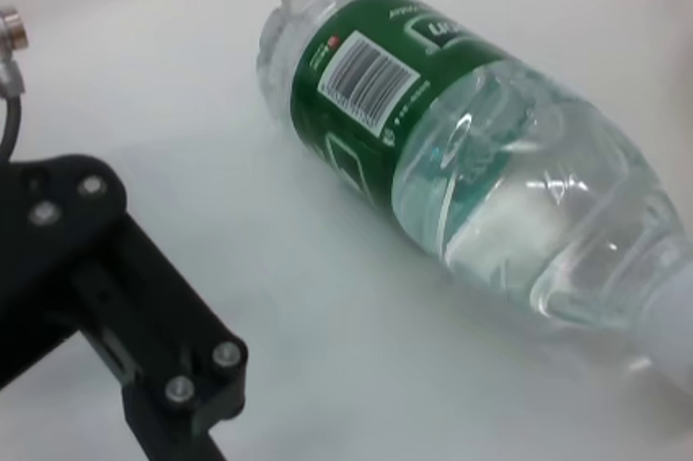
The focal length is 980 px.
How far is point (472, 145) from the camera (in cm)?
26.2
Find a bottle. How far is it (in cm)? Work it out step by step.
Location: (507, 201)
Endpoints: (445, 266), (579, 98)
Apparent span = sqrt((579 - 445)^2 + (266 - 98)^2) = 215 px
Physical span: about 5.8 cm
Distance = focal length * physical span / apparent span = 980 * 5.8 / 215 = 26.4 cm
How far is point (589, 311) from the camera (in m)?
0.249
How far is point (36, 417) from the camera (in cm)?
29.2
